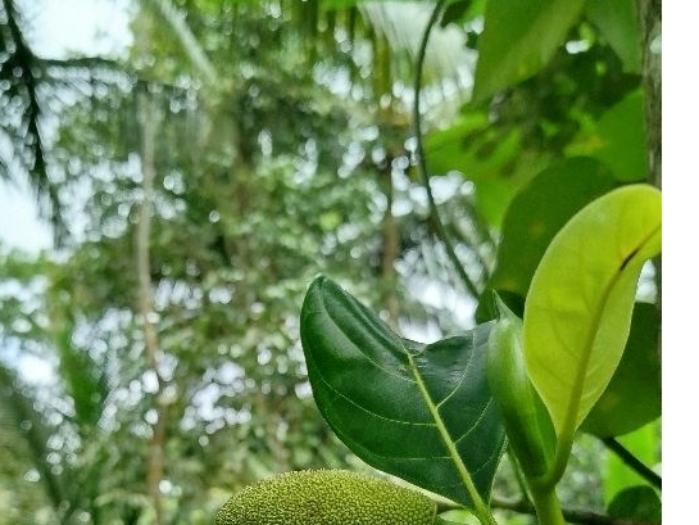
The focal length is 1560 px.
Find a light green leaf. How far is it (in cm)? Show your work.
Position in the image: (588, 301)
Endpoints: (559, 442), (629, 185)
Span in pixels = √((629 - 559)² + (442 - 185)²) = 266 px
Physical span ≈ 9.5 cm
Depth = focal length × physical span / span in pixels = 1560 × 9.5 / 266 = 55.7 cm
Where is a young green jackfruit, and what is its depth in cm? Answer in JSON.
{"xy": [323, 524], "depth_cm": 56.2}
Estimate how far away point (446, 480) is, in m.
0.576
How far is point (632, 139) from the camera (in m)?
0.669
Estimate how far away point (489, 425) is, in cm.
57.8
